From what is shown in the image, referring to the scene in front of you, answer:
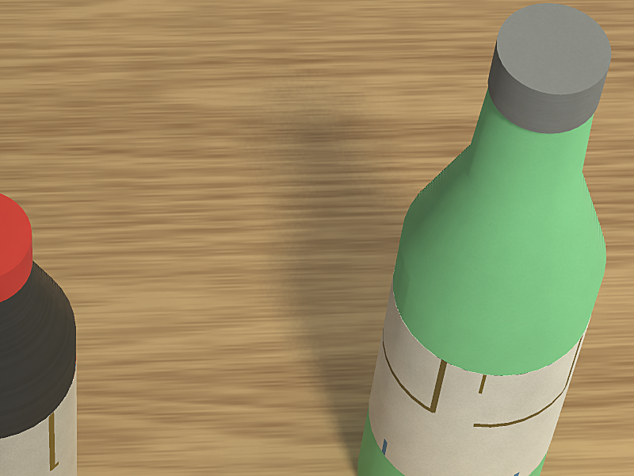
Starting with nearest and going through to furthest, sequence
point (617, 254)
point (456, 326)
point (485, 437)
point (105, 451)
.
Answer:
point (456, 326) < point (485, 437) < point (105, 451) < point (617, 254)

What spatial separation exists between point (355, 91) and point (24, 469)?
0.796ft

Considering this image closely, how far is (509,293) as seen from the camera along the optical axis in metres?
0.697

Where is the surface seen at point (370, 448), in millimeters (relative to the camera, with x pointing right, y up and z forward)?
(17, -68, 805)

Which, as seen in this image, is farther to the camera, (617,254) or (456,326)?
(617,254)

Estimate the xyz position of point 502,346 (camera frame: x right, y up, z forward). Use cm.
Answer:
(5.3, -3.1, 71.1)

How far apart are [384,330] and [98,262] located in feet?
0.495

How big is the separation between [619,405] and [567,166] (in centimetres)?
20.7

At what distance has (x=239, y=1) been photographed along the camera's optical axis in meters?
0.943

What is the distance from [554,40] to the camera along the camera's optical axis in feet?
2.122

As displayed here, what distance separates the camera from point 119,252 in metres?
0.876

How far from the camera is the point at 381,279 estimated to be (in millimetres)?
878

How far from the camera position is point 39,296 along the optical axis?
70.0cm

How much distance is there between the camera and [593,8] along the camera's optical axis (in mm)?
954

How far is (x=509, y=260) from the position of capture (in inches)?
27.18

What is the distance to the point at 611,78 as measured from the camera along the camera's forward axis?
936 millimetres

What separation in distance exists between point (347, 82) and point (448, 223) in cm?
23.7

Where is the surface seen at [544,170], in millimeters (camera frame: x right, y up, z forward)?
(61, 18, 665)

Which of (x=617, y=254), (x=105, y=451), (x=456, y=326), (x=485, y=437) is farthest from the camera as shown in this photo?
(x=617, y=254)

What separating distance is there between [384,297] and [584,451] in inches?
3.52

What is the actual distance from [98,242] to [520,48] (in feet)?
0.890

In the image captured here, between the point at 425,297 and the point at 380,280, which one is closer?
the point at 425,297
